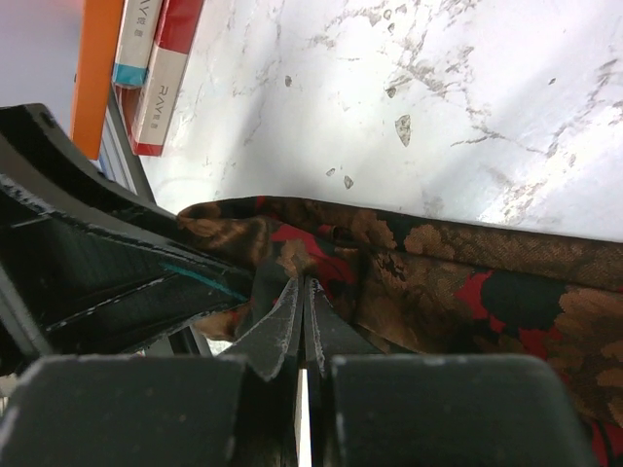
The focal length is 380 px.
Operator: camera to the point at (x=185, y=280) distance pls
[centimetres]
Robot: 15.8
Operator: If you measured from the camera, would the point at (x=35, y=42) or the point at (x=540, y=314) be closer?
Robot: point at (x=540, y=314)
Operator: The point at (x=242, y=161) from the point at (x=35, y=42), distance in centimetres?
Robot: 39.6
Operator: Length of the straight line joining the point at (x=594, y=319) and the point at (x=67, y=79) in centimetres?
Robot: 59.3
